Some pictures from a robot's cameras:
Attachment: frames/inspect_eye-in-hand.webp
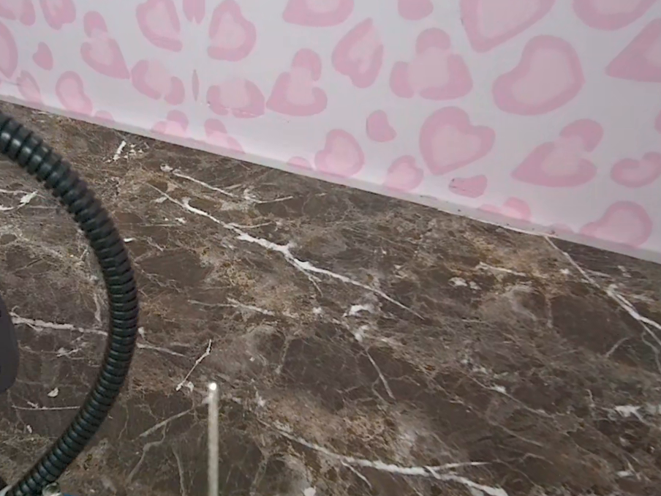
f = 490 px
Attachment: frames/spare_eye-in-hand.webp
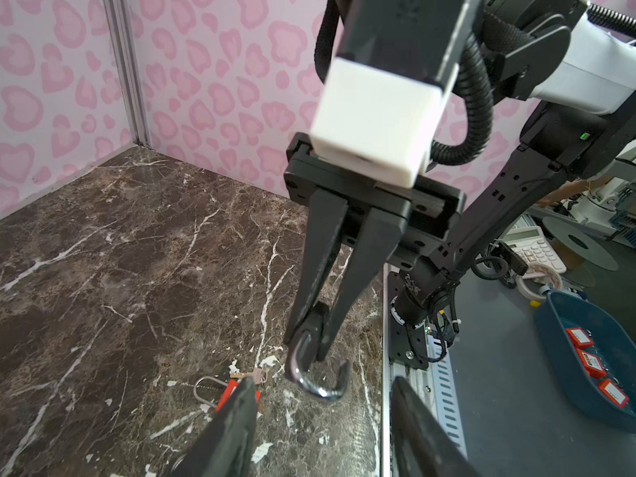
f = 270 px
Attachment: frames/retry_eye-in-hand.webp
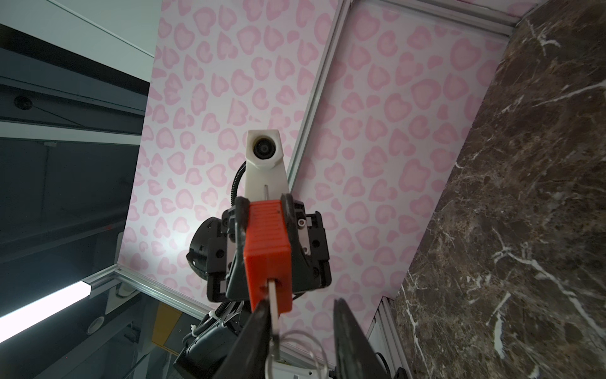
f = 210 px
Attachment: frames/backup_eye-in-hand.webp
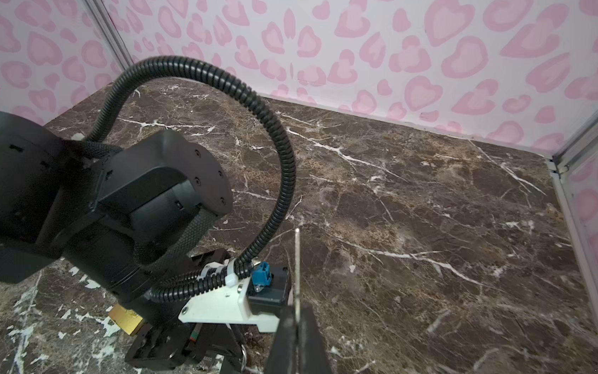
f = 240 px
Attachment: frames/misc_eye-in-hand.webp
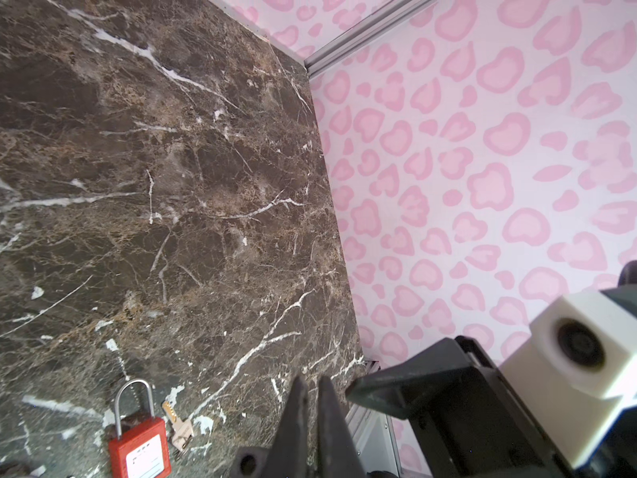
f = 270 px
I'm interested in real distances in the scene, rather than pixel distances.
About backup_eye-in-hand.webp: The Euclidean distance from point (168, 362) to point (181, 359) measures 10 millimetres.
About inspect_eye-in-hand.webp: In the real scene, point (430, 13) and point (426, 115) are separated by 97 millimetres, point to point.
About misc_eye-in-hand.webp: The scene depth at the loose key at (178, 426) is 268 millimetres.
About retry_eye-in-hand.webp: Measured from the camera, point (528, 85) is 375 millimetres away.
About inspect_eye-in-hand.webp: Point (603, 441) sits 432 millimetres from the camera.
